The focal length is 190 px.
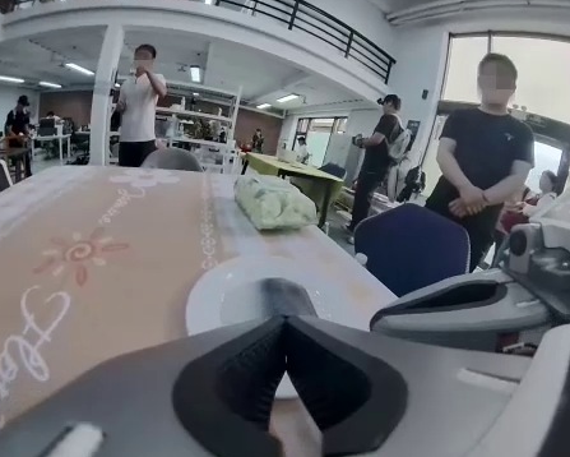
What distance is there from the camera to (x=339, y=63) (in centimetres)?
269.3

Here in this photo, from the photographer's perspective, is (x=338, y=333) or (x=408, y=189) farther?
(x=408, y=189)

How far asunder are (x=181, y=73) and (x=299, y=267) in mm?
5036

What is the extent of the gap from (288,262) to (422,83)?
15.441 feet

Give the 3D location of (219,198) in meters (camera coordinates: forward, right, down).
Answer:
(0.394, -0.138, -0.064)

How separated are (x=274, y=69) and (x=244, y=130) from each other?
6.963 ft

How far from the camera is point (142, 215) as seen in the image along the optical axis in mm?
261

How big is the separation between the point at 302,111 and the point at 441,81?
3492 mm

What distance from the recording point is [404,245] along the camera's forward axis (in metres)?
0.602

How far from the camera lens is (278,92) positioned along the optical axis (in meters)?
4.143

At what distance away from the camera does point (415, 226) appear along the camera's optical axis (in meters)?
0.601

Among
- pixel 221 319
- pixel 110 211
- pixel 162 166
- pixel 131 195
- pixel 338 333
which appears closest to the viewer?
pixel 338 333

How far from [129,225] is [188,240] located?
9.5 centimetres

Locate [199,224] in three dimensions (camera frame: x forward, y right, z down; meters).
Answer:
(0.278, -0.130, -0.006)

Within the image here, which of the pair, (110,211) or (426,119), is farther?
(426,119)

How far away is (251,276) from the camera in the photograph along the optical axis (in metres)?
0.190

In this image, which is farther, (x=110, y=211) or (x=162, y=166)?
(x=162, y=166)

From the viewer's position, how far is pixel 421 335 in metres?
0.086

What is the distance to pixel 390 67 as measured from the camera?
3234 mm

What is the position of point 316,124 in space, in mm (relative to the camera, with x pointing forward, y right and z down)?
(4825, 871, -2843)

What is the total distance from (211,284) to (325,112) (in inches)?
212.46

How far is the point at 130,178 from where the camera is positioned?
397mm

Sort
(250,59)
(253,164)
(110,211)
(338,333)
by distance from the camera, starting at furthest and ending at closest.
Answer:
1. (250,59)
2. (253,164)
3. (110,211)
4. (338,333)
